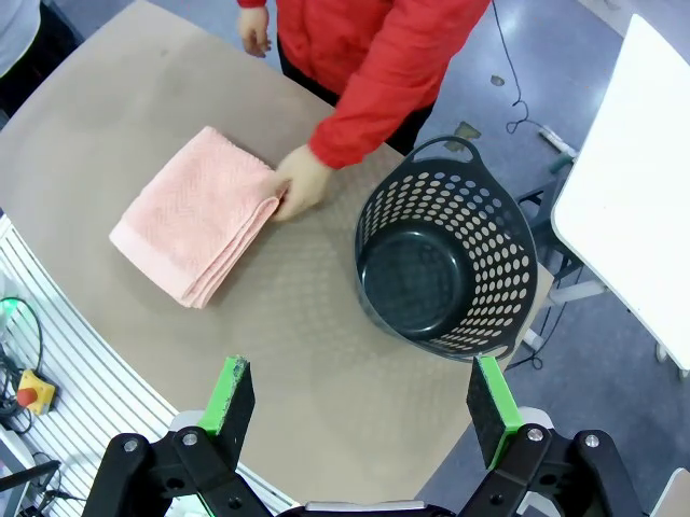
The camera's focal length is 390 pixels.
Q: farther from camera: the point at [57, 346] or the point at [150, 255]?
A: The point at [57, 346]
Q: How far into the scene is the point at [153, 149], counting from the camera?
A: Roughly 65.9 centimetres
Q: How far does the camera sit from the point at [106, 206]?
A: Roughly 62.8 centimetres
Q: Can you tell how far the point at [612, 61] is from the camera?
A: Roughly 204.9 centimetres
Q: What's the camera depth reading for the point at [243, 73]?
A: Roughly 71.1 centimetres
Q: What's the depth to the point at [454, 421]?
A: Roughly 61.1 centimetres
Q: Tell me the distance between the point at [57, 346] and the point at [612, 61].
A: Roughly 332.8 centimetres
